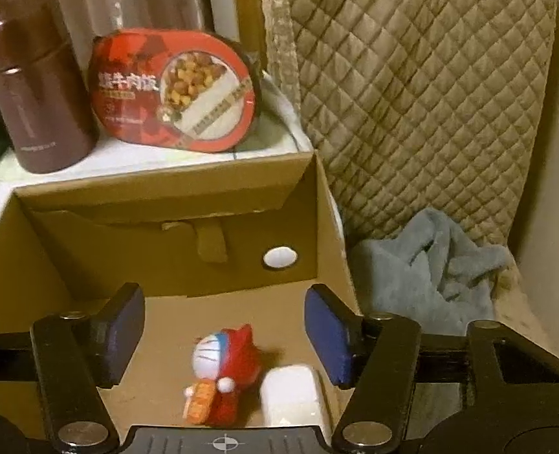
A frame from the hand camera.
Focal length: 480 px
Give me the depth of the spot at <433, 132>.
63.8 centimeters

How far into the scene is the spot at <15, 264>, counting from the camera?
29.3 centimeters

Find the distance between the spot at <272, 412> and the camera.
30.1 centimeters

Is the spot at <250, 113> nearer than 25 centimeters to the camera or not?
no

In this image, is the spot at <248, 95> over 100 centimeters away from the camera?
no

